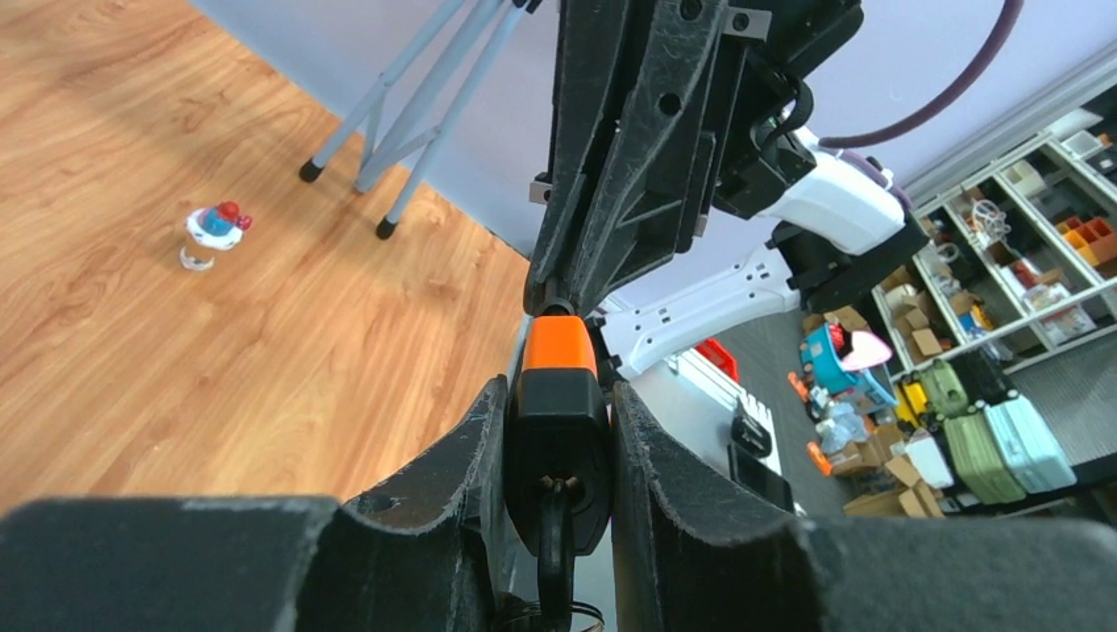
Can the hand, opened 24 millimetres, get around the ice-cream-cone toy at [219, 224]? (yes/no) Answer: No
